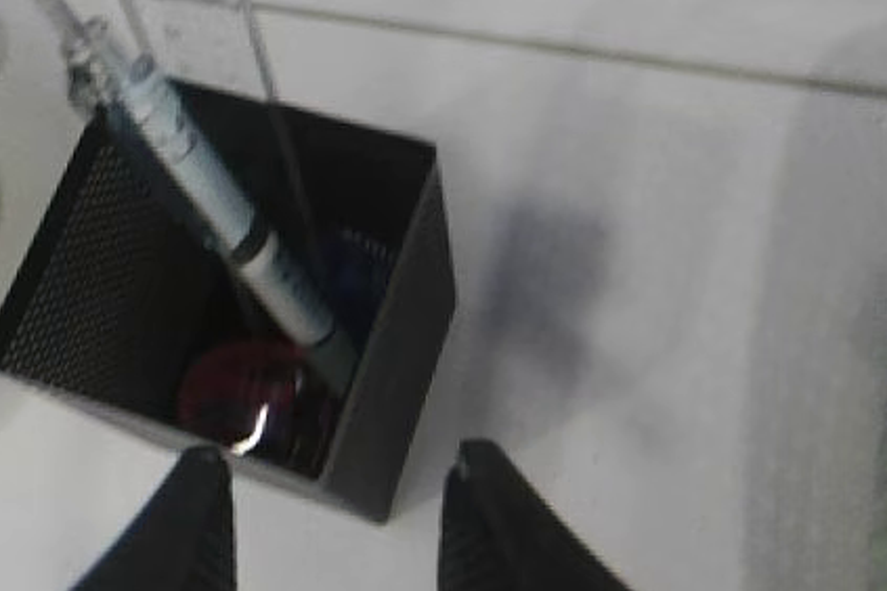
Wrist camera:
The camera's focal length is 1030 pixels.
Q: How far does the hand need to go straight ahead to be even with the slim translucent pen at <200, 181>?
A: around 9.8 cm
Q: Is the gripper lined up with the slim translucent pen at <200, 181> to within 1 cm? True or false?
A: false
